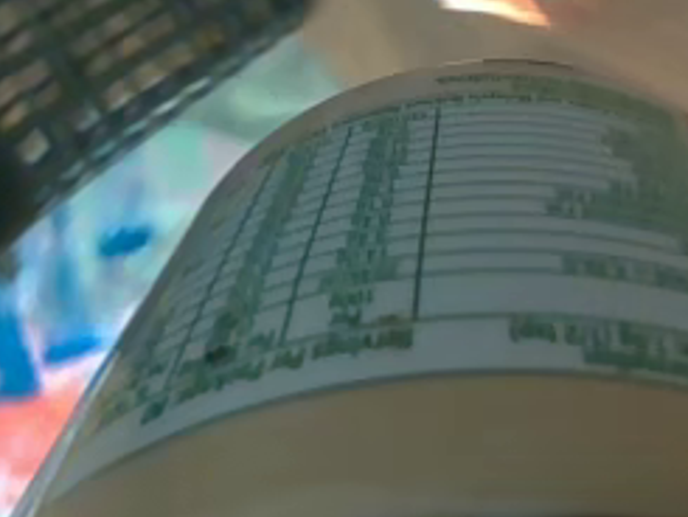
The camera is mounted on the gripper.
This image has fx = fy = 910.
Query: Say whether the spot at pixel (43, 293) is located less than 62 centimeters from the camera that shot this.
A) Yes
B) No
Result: B) No
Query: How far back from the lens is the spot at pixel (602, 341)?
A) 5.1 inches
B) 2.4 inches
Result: B) 2.4 inches
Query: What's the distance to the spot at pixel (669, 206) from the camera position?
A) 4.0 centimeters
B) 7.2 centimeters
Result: B) 7.2 centimeters
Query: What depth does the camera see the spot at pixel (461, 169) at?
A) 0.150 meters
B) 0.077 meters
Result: B) 0.077 meters
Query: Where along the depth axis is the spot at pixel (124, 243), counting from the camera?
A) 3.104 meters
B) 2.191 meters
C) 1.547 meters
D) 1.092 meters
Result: D) 1.092 meters
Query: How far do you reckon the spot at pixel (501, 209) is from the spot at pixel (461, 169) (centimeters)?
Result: 0.7 centimeters
